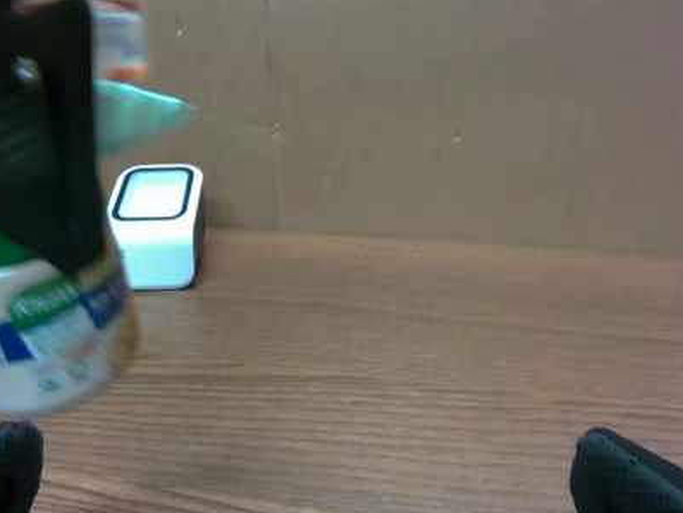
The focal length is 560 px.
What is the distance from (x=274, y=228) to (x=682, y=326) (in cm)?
41.3

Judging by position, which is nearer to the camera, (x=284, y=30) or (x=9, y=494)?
(x=9, y=494)

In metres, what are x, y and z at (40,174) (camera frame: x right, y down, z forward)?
(-0.089, -0.024, 0.159)

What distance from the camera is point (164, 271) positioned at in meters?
0.51

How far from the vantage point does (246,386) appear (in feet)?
1.31

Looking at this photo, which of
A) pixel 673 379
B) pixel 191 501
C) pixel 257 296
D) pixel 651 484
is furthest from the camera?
pixel 257 296

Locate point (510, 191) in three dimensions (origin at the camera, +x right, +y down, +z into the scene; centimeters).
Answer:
(17.5, -6.8, 59.3)

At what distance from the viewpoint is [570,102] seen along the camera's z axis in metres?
0.55

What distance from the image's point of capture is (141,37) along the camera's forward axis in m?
0.18

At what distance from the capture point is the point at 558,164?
57.3 cm

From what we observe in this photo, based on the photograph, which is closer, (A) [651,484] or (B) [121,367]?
(A) [651,484]

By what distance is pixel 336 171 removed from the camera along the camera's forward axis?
2.017 feet

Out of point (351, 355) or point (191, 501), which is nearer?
point (191, 501)

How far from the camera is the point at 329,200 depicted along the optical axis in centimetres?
63.0

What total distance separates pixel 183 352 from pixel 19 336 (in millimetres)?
265

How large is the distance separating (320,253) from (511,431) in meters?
0.29

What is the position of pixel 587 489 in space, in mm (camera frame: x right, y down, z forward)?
(40, 38, 94)

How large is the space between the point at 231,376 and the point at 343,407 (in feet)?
0.29

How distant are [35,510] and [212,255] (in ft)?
1.07

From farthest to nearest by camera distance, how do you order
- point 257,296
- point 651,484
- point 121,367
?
point 257,296 → point 121,367 → point 651,484

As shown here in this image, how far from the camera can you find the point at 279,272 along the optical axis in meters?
0.56

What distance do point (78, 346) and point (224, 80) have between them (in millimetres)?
461

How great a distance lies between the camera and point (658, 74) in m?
0.52
